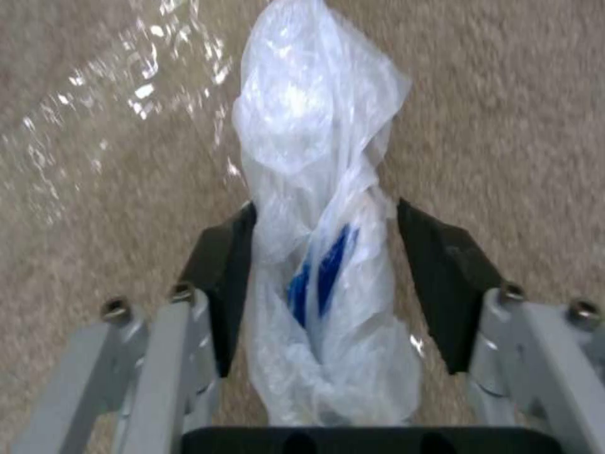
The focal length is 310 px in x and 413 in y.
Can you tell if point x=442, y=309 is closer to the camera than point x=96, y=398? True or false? False
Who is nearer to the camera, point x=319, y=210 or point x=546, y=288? Point x=319, y=210
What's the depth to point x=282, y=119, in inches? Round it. 5 inches
